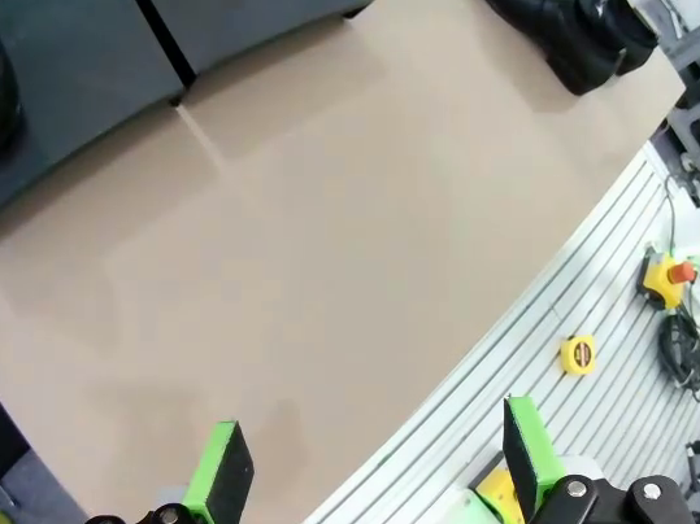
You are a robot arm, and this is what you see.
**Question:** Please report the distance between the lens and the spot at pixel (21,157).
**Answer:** 11.6in

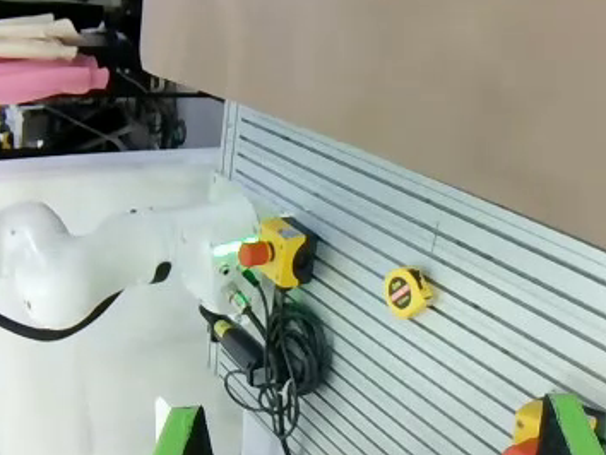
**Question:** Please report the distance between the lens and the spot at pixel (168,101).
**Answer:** 125.3in

